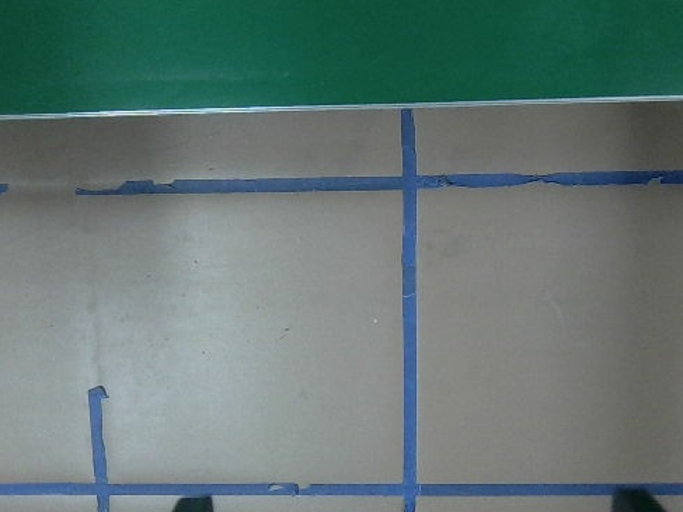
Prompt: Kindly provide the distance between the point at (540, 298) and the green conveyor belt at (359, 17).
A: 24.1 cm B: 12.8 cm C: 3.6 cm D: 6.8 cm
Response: A

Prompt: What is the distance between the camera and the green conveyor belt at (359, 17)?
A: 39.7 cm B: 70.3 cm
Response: A

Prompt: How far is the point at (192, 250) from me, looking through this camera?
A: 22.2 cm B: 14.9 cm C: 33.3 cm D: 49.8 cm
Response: D

